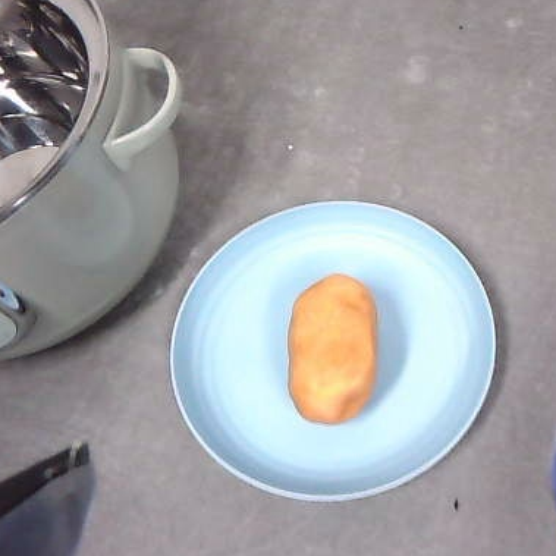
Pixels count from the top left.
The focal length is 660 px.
1. Depth reading at the potato? Tell me briefly.
About 0.365m from the camera.
2. How far does the plate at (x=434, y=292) sit from the gripper fingertips? Answer in a sentence.
The gap is 0.304m.
3. Sideways, where's the potato compared to the fingertips? Answer in a sentence.
That's 0.004m right.
